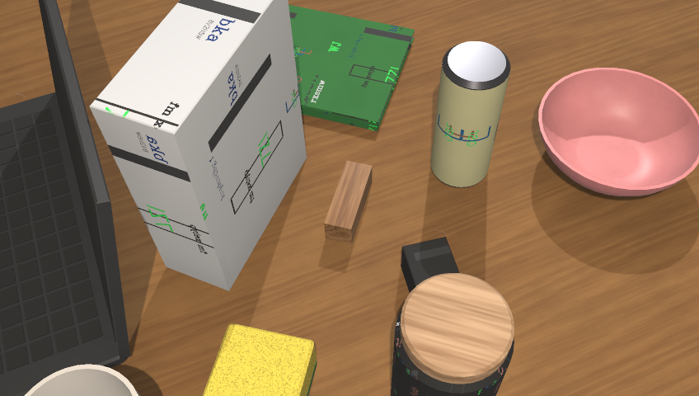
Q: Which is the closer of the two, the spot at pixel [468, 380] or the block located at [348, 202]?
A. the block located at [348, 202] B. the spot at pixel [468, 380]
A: B
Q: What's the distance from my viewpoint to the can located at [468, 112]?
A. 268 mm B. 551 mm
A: B
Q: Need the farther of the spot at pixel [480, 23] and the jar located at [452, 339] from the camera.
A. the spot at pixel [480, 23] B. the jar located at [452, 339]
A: A
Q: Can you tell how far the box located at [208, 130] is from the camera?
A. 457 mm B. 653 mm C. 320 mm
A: A
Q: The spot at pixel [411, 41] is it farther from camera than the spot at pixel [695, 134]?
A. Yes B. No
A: A
